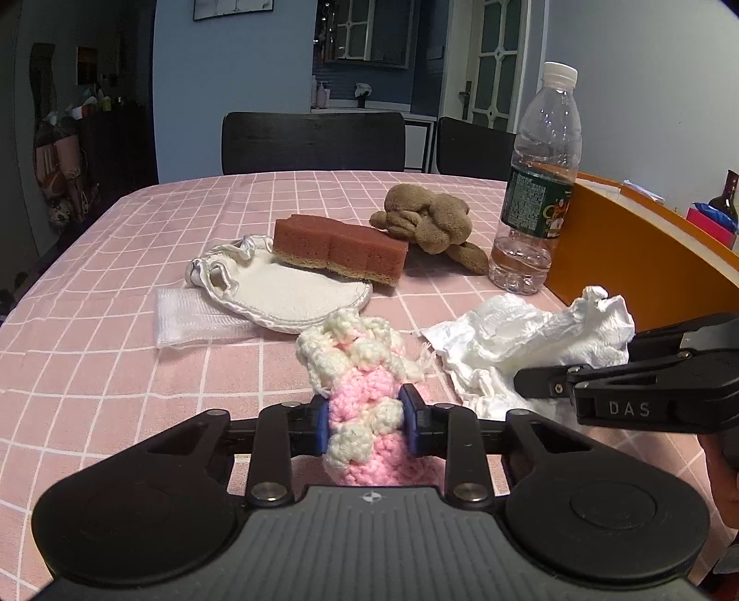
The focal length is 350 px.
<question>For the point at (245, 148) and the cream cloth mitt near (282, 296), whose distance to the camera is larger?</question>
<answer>The point at (245, 148)</answer>
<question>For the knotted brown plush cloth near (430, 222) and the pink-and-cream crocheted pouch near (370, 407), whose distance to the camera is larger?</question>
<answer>The knotted brown plush cloth</answer>
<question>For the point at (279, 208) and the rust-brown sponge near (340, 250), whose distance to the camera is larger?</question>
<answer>The point at (279, 208)</answer>
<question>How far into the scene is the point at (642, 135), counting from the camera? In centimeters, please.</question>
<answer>65.6 cm</answer>
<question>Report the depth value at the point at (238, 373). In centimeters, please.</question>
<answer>20.8 cm</answer>
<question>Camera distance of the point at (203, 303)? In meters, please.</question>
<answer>0.255 m</answer>
